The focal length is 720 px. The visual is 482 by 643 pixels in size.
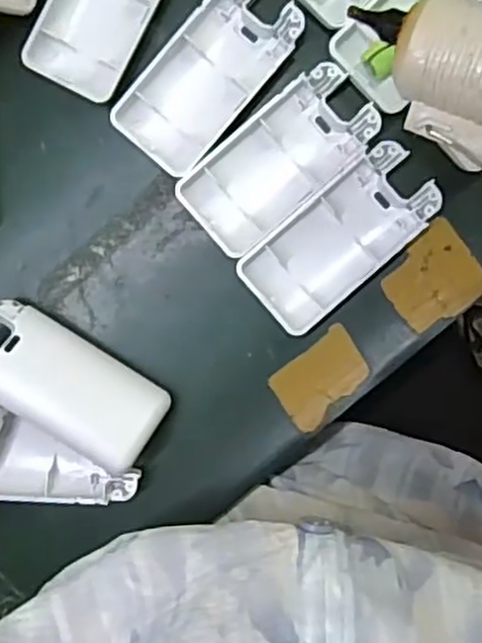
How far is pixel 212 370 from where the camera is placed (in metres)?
0.353

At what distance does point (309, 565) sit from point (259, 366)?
0.128 meters

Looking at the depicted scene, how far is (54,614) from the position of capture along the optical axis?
25.5cm

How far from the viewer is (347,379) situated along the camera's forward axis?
1.133 feet

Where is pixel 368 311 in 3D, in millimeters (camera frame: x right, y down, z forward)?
(62, -5, 344)

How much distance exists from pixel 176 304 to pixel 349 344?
8.6 cm

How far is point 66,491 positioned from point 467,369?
0.273 metres

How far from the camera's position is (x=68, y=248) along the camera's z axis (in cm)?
35.2

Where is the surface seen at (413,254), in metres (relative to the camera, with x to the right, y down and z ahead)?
(0.083, -0.032, 0.340)

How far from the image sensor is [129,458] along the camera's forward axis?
13.09 inches

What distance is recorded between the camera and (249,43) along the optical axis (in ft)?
1.098

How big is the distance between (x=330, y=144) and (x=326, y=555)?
18.8cm

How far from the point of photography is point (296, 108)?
334mm

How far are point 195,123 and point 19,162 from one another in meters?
0.087

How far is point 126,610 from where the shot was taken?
24.9 centimetres

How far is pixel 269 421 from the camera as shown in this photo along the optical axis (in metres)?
0.351

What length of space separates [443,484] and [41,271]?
246 mm

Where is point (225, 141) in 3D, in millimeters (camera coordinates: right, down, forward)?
(-7, -84, 331)
